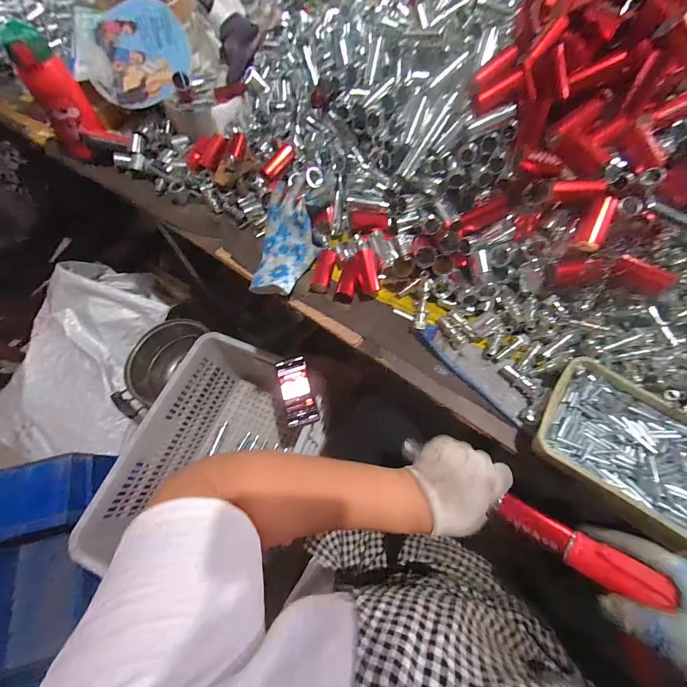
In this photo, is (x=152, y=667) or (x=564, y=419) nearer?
(x=152, y=667)

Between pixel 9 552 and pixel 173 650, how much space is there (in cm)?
113.0

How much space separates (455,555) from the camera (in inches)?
16.28

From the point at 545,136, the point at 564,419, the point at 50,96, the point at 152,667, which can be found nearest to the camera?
the point at 152,667

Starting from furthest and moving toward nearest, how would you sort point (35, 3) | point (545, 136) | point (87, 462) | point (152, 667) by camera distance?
point (35, 3)
point (87, 462)
point (545, 136)
point (152, 667)

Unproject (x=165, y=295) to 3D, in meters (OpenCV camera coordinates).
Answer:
(-0.607, -0.163, 1.072)

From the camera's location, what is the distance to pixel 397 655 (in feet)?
0.651

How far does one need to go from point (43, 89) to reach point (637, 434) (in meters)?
1.069

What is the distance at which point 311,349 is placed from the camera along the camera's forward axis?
1.113 m

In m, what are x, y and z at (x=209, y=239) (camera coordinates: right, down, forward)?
(-0.244, -0.188, 0.571)

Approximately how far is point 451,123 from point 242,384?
865mm

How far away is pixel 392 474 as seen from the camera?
316 millimetres

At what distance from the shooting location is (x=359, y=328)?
46.8cm

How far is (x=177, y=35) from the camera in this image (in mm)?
628

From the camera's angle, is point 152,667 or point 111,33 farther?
point 111,33

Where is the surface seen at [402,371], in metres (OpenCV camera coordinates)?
(0.082, 0.038, 0.439)

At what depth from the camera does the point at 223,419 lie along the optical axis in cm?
100.3

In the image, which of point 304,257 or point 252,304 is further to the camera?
point 252,304

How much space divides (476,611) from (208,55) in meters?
0.998

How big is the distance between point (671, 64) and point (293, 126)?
1.743 feet

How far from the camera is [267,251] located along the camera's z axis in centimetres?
51.5

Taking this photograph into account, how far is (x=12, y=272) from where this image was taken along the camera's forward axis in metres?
1.000

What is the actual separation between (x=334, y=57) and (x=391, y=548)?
0.815m
